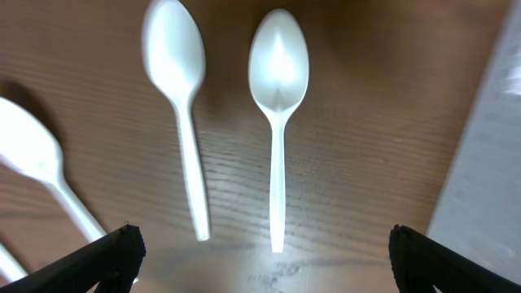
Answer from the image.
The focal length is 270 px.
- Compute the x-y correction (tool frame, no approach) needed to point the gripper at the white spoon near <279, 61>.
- Right by 0.011 m, up by 0.048 m.
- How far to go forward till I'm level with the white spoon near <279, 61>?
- Approximately 0.097 m.
